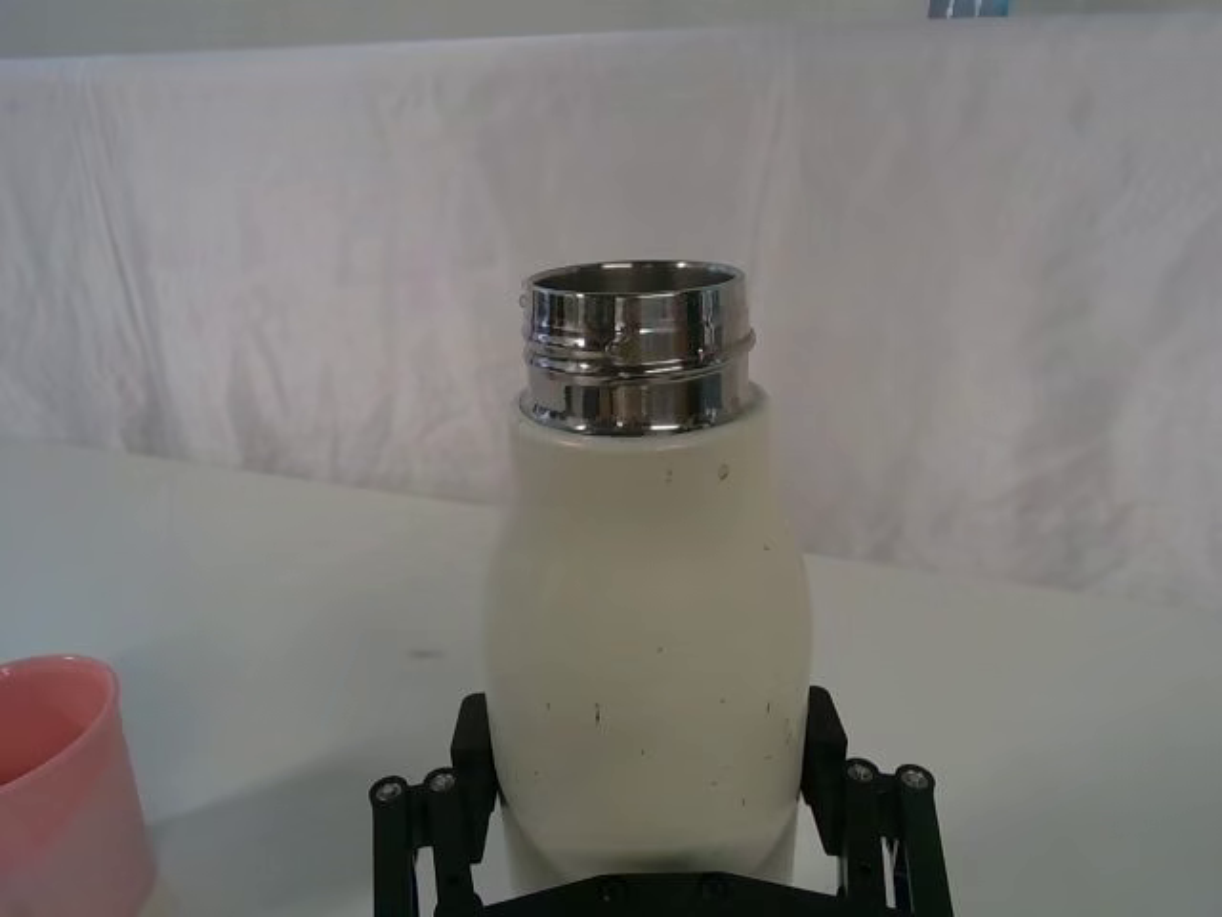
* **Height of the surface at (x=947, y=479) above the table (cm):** 3.3
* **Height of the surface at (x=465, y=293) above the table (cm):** 13.9
